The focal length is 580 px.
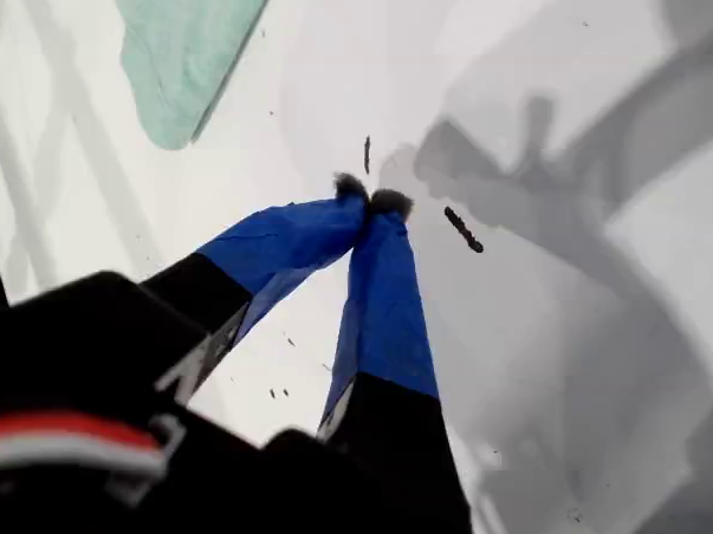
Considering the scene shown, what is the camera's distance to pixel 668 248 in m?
0.154

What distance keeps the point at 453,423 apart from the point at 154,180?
0.694ft

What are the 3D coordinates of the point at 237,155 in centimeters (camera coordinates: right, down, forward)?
(-5.5, -5.2, 26.9)

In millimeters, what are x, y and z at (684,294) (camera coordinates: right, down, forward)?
(86, 7, 154)

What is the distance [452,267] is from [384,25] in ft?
0.290

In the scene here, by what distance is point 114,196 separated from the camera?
14.00 inches

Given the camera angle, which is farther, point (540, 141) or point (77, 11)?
point (77, 11)

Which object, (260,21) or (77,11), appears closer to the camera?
(260,21)

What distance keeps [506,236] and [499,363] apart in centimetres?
4.3

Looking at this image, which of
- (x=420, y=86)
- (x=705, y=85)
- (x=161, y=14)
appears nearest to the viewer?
(x=705, y=85)

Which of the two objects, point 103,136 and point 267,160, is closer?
point 267,160

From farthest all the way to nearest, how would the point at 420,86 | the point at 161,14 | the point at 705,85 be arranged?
the point at 161,14
the point at 420,86
the point at 705,85

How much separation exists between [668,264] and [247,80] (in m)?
0.185

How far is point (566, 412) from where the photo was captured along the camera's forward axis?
0.180 m

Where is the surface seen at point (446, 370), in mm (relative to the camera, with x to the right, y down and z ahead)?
(32, 37, 208)

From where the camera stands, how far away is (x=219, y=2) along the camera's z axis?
0.257m

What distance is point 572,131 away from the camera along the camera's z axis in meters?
0.167

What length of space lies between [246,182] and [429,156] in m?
0.102

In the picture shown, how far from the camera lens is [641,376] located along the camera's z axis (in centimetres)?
16.4

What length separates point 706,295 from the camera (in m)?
0.150

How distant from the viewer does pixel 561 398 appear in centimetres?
18.1

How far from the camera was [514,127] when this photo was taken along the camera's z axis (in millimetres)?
178

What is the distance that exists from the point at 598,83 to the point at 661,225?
0.042 metres
